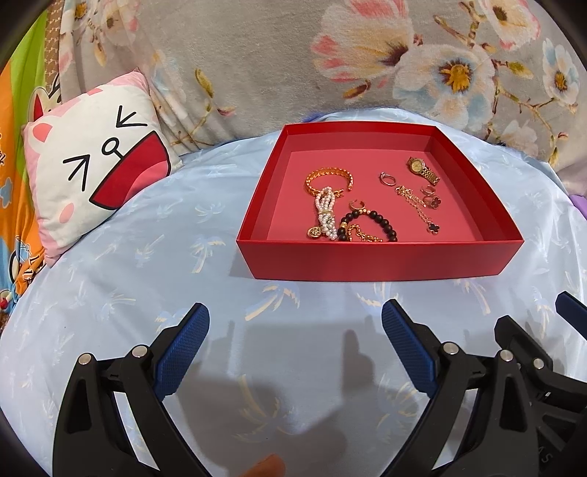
The picture puts pixel [476, 210] at a depth of 19 centimeters.
Between pixel [385, 290] and pixel [401, 221], the distance is 9 centimeters.
The z-distance from the camera to pixel [219, 86] is 35 centimeters.
